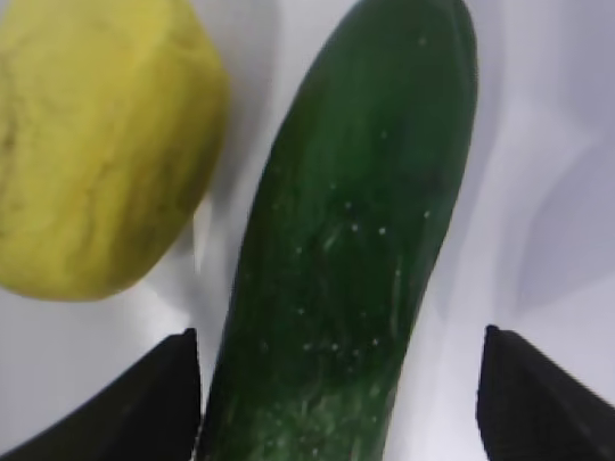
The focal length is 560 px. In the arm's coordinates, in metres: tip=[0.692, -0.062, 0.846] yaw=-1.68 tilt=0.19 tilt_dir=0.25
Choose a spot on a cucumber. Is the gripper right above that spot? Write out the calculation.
Cucumber: pixel (351, 261)
Going straight down, the gripper lands at: (336, 369)
Offset right in the picture ≈ 0.003 m
Offset up in the picture ≈ 0.027 m
Picture right, in the arm's axes = (cos(yaw), sin(yaw)) = (cos(-1.68), sin(-1.68)) = (-0.109, -0.994)
Picture up, in the arm's axes = (-sin(yaw), cos(yaw)) = (0.994, -0.109)
Move = offset right × picture right + offset up × picture up = 0.003 × (-0.109, -0.994) + 0.027 × (0.994, -0.109) = (0.027, -0.006) m
Target = tip + move = (0.692, -0.062) + (0.027, -0.006) = (0.719, -0.068) m
Distance to move = √(0.027² + (-0.006)²) = 0.028 m
Lined up (within 0.02 m)? 0.028 ≥ 0.02, so no
